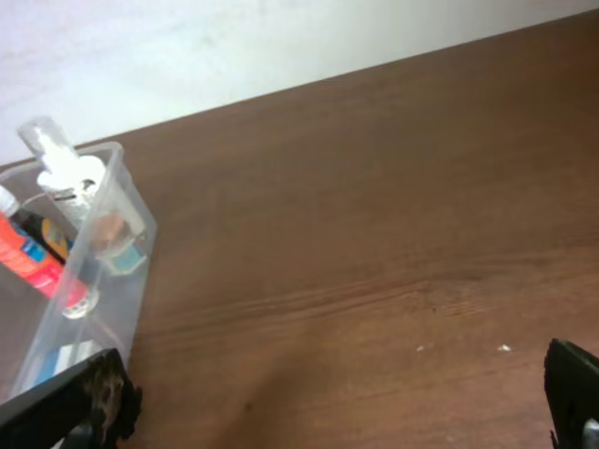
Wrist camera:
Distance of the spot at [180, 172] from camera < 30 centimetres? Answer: No.
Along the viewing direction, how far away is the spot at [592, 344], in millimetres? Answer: 256 millimetres.
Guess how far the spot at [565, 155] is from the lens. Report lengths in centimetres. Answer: 38.5 centimetres.
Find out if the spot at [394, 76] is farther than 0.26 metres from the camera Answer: Yes.
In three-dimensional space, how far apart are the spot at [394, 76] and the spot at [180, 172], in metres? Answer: 0.330 metres.
